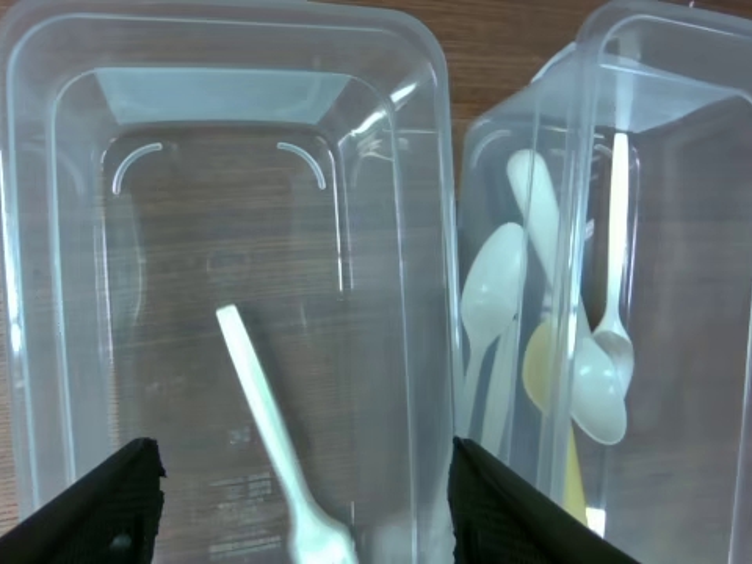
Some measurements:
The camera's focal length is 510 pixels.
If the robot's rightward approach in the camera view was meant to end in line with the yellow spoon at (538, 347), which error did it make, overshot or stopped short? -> Stopped short.
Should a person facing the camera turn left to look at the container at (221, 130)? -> No.
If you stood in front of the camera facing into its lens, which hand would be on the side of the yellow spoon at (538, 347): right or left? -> Left.
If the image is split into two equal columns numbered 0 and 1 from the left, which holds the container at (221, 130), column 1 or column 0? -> Column 0.
